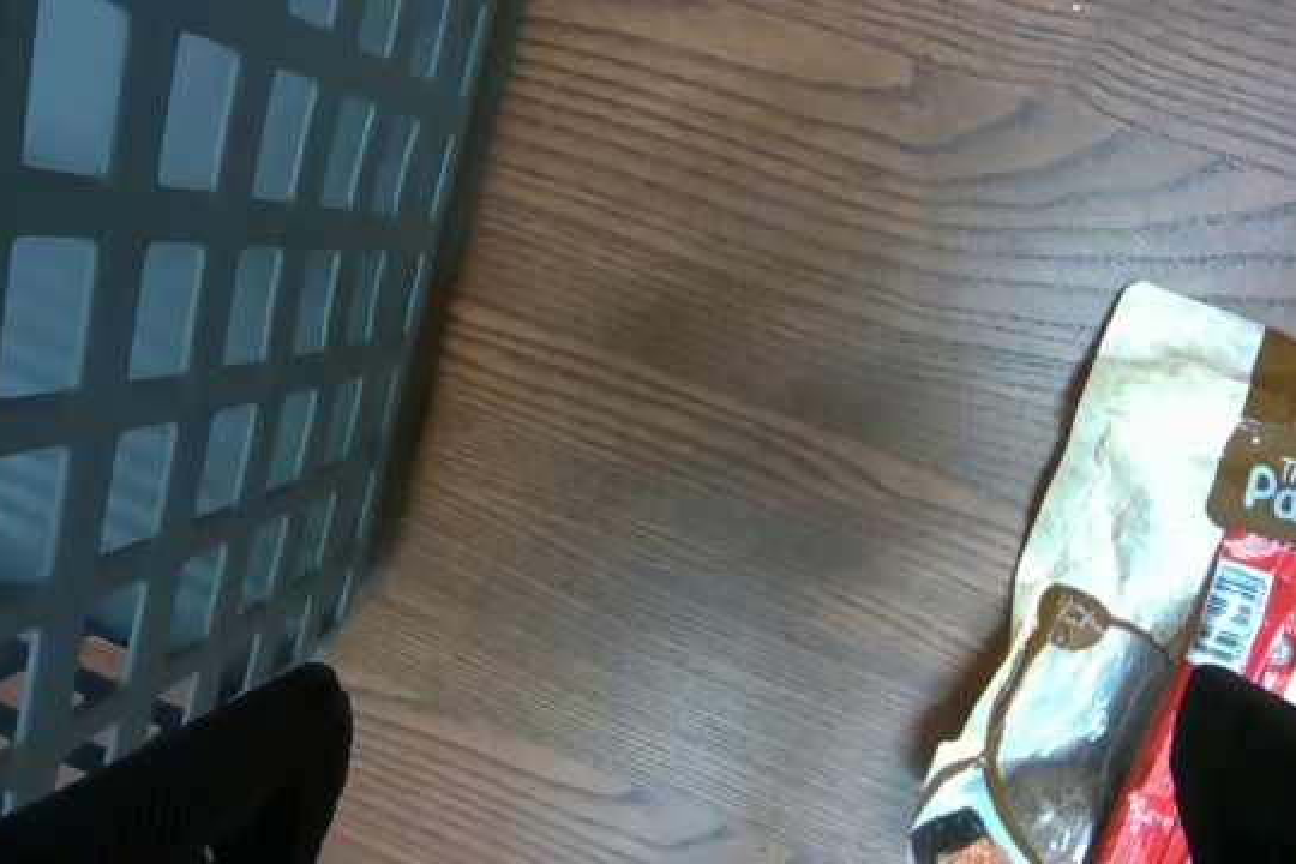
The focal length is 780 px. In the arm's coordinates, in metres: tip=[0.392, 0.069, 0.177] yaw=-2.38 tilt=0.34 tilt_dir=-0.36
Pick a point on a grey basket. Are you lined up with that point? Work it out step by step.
Grey basket: pixel (231, 145)
Spot straight below the gripper: (826, 455)
Gap right in the image ≈ -0.100 m
Gap up in the image ≈ 0.078 m
Image right, in the arm's axes = (cos(yaw), sin(yaw)) = (cos(-2.38), sin(-2.38)) = (-0.724, -0.690)
Image up, in the arm's axes = (-sin(yaw), cos(yaw)) = (0.690, -0.724)
Move = gap right × image right + gap up × image up = -0.100 × (-0.724, -0.690) + 0.078 × (0.690, -0.724) = (0.126, 0.013) m
Target = tip + move = (0.392, 0.069) + (0.126, 0.013) = (0.518, 0.082) m
Distance to move = √(0.126² + 0.013²) = 0.127 m
Lined up (within 0.02 m)? 0.127 ≥ 0.02, so no
